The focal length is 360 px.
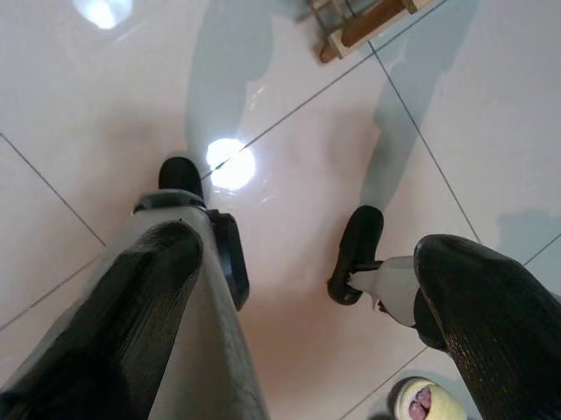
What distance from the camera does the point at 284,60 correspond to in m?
0.594

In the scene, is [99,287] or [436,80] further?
[436,80]

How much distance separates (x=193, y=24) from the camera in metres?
0.546

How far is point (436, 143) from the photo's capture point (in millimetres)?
676

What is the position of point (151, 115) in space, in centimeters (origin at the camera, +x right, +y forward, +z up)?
(-21.2, 57.1, 15.5)

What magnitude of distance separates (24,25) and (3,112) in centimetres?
12.9

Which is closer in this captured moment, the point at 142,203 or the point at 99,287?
the point at 99,287

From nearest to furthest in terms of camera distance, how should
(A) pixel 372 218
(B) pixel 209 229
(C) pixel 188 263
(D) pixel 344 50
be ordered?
(C) pixel 188 263
(B) pixel 209 229
(D) pixel 344 50
(A) pixel 372 218

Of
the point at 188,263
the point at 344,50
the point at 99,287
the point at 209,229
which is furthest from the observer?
the point at 344,50

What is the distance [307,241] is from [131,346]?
2.019 ft

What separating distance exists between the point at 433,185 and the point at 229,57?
0.448m

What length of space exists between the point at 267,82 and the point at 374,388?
0.663 metres

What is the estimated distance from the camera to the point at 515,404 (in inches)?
2.51

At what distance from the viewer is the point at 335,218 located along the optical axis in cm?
67.4

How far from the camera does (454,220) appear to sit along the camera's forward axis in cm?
72.4

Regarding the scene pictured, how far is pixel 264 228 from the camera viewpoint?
0.652 m

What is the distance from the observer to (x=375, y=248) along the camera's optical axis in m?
0.670

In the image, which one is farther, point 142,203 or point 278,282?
point 278,282

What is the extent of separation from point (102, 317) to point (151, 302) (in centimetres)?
1.1

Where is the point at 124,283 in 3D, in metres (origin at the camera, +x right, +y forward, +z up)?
(-0.030, 0.067, -0.013)

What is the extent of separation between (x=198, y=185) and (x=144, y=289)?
551 mm

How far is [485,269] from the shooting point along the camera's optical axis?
75mm

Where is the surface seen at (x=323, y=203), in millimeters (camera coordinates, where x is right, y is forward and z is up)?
(73, 664, 16)
